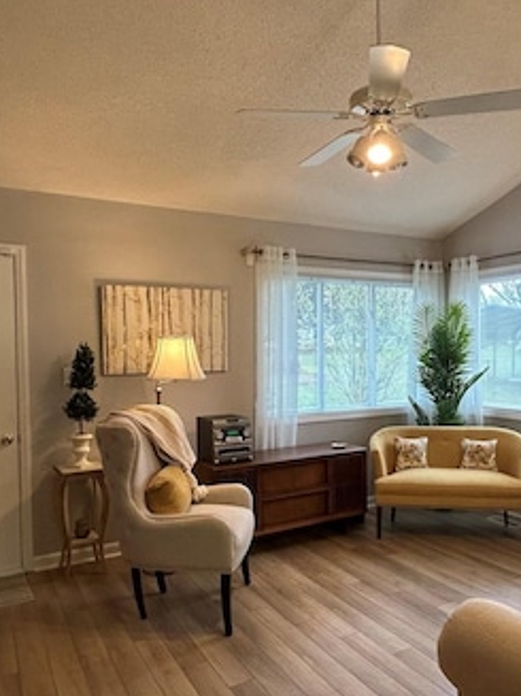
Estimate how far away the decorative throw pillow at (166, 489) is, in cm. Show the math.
Edge pixels: (144, 489), (194, 489)
Actual span ≈ 25.8 cm
Span in pixels = 194 - 144 = 50 px
Focal length ≈ 560 px
Depth = focal length · actual span / span in pixels = 560 · 25.8 / 50 = 289.0 cm
